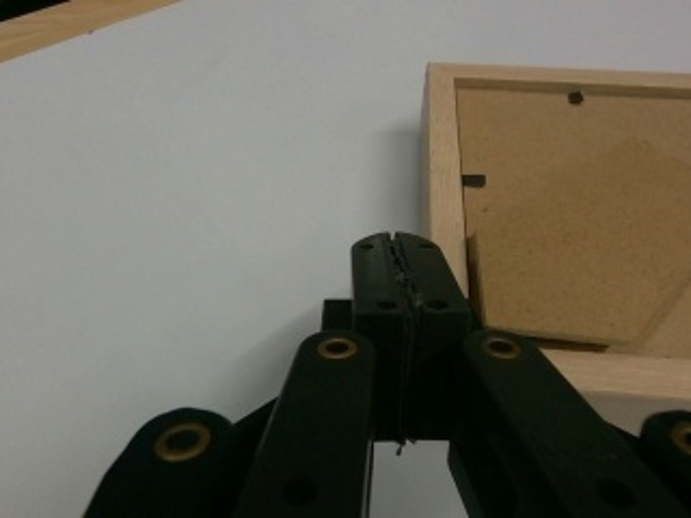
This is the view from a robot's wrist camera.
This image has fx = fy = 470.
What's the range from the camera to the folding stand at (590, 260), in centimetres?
About 10.1 cm.

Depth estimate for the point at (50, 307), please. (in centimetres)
14.2 cm or so.

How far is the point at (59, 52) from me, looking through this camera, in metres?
0.232 m or so.

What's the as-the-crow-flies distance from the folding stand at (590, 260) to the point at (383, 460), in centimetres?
6.7 cm

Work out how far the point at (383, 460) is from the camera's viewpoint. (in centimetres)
It's 11.3 cm away.

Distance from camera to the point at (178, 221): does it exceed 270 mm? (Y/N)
N

